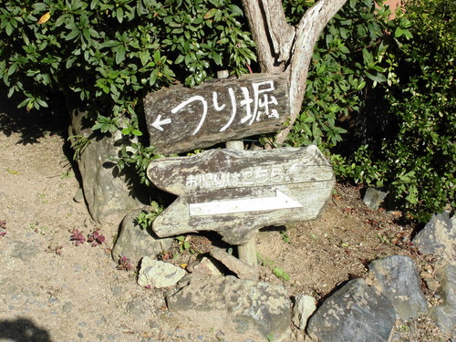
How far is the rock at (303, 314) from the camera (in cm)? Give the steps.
Edges: (307, 294), (300, 329)
Actual size ≈ 12.0 cm
Size in the image = √((307 - 300)² + (329 - 294)²) = 36 px
Focal length ≈ 740 px
Depth = focal length × actual size / size in the image = 740 × 12.0 / 36 = 246.7 cm
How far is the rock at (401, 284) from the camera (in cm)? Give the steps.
Edges: (382, 257), (417, 318)
Actual size ≈ 24.1 cm
Size in the image = √((417 - 382)² + (318 - 257)²) = 70 px
Depth = focal length × actual size / size in the image = 740 × 24.1 / 70 = 254.8 cm
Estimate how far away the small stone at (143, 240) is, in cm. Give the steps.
Edges: (112, 255), (173, 239)
Actual size ≈ 24.4 cm
Size in the image = √((173 - 112)² + (255 - 239)²) = 63 px
Depth = focal length × actual size / size in the image = 740 × 24.4 / 63 = 286.6 cm
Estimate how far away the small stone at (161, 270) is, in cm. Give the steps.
Edges: (140, 262), (185, 275)
Actual size ≈ 17.0 cm
Size in the image = √((185 - 140)² + (275 - 262)²) = 47 px
Depth = focal length × actual size / size in the image = 740 × 17.0 / 47 = 267.7 cm
